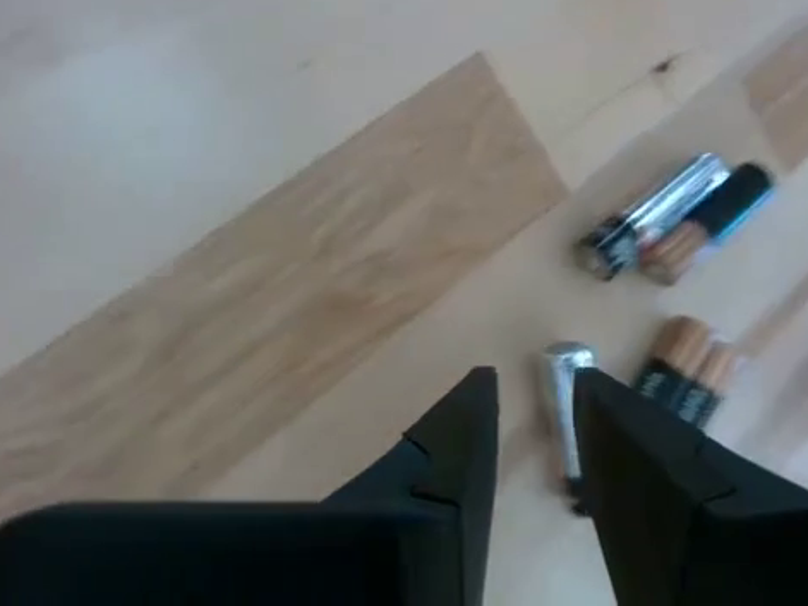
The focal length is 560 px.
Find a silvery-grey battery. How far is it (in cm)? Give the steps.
Position in the image: (606, 248)
Endpoints: (586, 271), (721, 158)
Size in pixels = sqrt((721 - 586)**2 + (271 - 158)**2) = 176 px
Actual size ~ 5.1 cm
Distance = focal length * actual size / size in pixels = 560 * 5.1 / 176 = 16.2 cm
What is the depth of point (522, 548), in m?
0.167
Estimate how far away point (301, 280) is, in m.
0.135
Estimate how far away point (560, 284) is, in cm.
16.1
